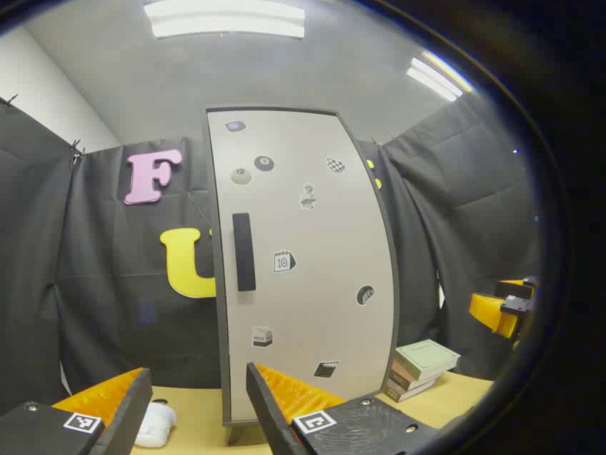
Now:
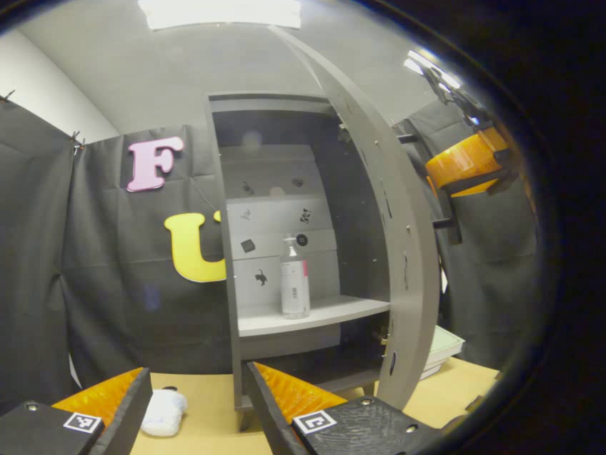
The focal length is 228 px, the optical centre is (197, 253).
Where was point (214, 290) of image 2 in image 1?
[206, 307]
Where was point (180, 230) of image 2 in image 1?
[175, 244]
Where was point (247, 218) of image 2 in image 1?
hidden
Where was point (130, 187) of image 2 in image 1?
[127, 200]
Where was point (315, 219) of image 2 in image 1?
hidden
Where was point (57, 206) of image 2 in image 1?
[54, 215]
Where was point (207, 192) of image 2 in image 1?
[203, 207]
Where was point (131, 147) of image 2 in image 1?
[130, 159]
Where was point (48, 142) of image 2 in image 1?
[48, 150]
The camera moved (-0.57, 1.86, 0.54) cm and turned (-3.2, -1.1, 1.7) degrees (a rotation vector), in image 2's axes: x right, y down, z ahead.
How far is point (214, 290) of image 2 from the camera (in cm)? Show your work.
Same point in image 1: (206, 307)
Lens distortion: too large to triangulate
Depth by eye: about 94.2 cm
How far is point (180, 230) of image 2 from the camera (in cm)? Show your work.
Same point in image 1: (175, 244)
Lens distortion: small
Without the rotation = (175, 244) rotated by (3.2, 1.1, -1.7) degrees = (179, 232)
Disparity in y = 232 - 230 = 2 px, too small to triangulate
Depth by eye: about 100.0 cm
